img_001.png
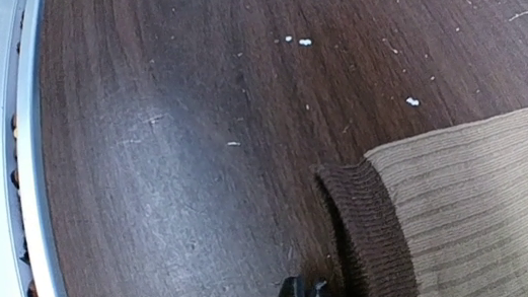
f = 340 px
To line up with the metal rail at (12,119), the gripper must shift left.
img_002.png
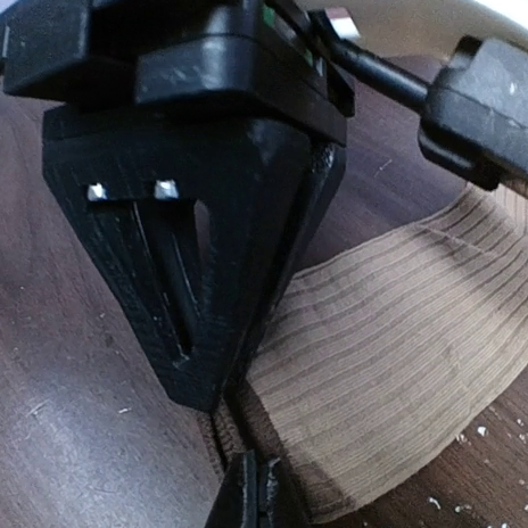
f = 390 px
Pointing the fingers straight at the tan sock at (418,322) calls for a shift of 5.8 centimetres right and 1.5 centimetres up.
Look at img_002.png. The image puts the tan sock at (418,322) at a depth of 13.0 centimetres.
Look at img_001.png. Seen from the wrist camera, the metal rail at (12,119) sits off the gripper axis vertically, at 3.1 centimetres up.
